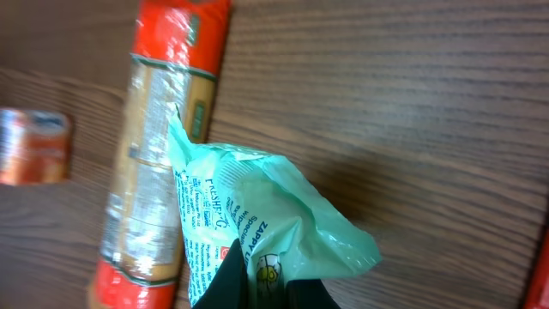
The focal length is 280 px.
please estimate depth for the spot at (348, 147)
about 0.205 meters

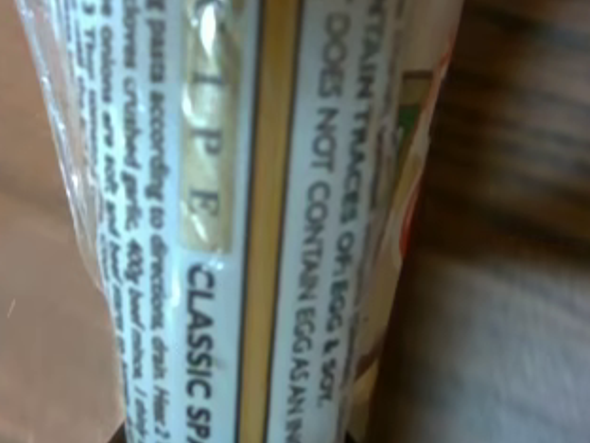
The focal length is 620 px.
please estimate depth for the spot at (95, 290)
about 0.159 meters

